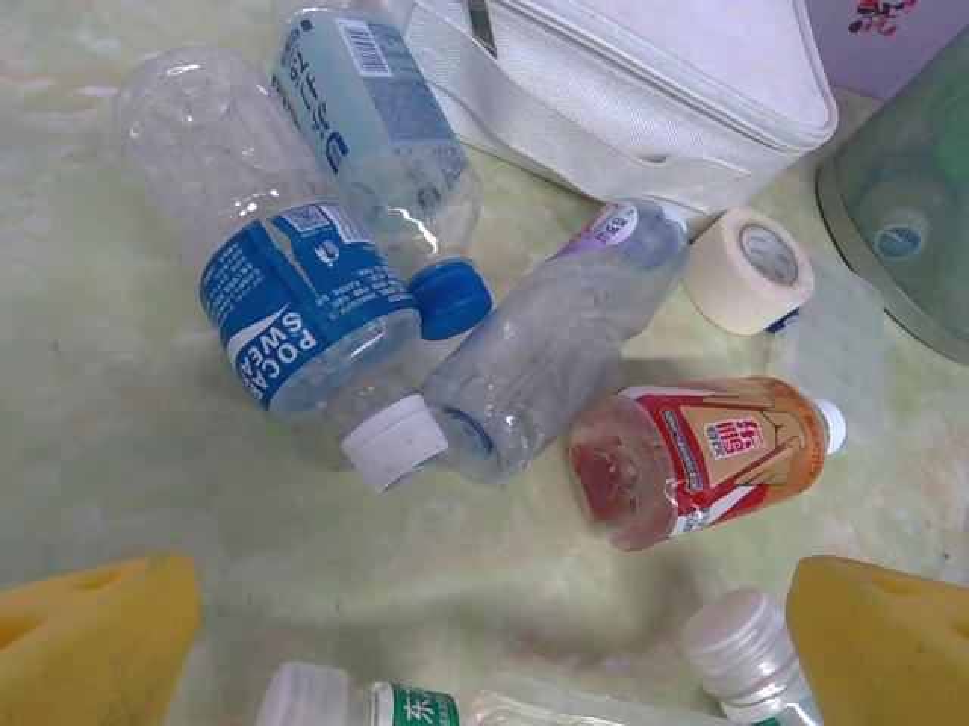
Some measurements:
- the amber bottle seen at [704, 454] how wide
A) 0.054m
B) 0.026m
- A)
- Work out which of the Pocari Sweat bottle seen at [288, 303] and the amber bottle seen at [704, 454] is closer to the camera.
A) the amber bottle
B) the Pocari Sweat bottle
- B)
